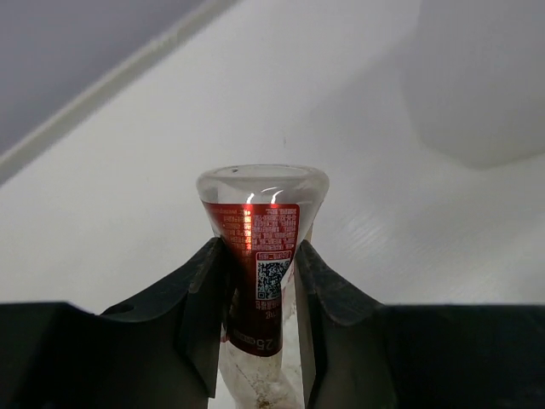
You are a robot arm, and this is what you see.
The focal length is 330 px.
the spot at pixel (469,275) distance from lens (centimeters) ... 32.2
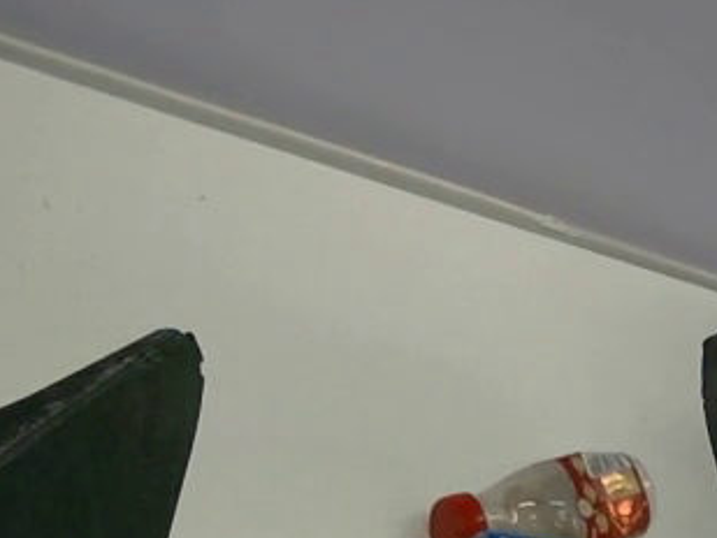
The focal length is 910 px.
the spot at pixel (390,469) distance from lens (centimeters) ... 57.2
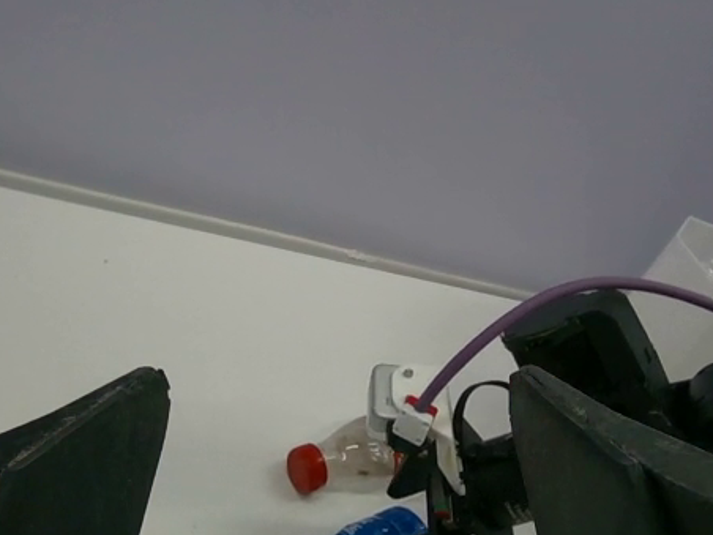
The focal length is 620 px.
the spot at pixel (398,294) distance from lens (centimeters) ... 81.8
